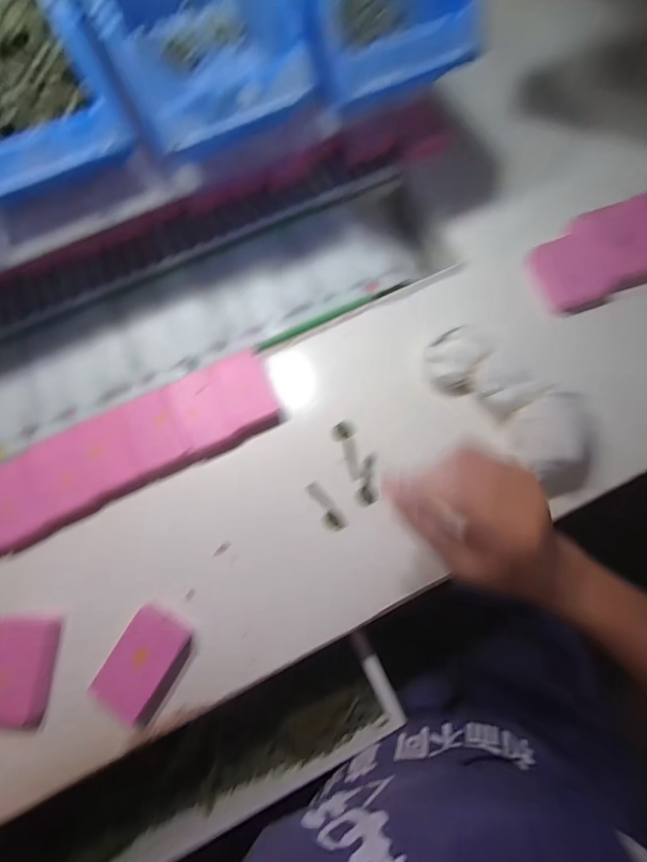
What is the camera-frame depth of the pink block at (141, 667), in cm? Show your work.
Opposite edges: (175, 618), (112, 714)
True size across the line of sight: about 9.0 cm
Apparent size = sqrt((175 - 112)^2 + (714 - 618)^2) = 115 px
Focal length: about 380 px
Distance = focal length * true size / apparent size = 380 * 9.0 / 115 = 29.7 cm
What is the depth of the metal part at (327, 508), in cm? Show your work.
Opposite edges: (310, 483), (340, 530)
True size across the line of sight: about 4.9 cm
Apparent size = sqrt((340 - 310)^2 + (530 - 483)^2) = 56 px
Distance = focal length * true size / apparent size = 380 * 4.9 / 56 = 33.3 cm
